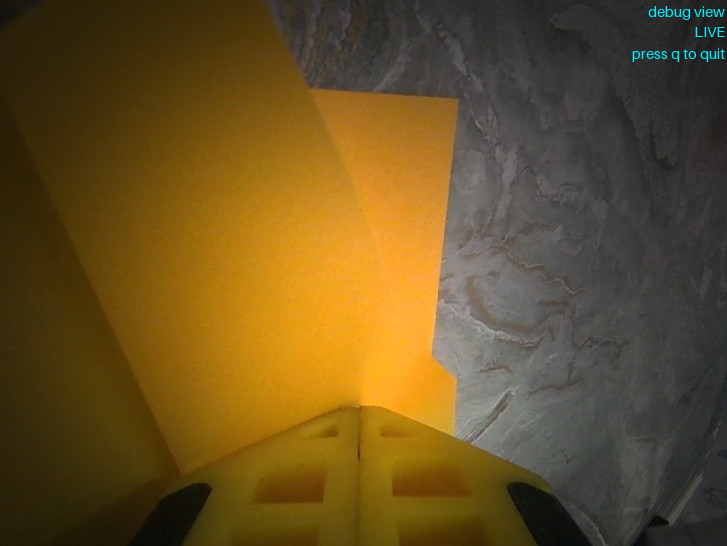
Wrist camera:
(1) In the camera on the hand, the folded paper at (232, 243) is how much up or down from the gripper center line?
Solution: Shift 4.6 cm up to line up.
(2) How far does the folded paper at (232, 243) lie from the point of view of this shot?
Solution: 6.4 cm, roughly.
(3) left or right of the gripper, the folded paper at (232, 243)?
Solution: Going by the photo, left.
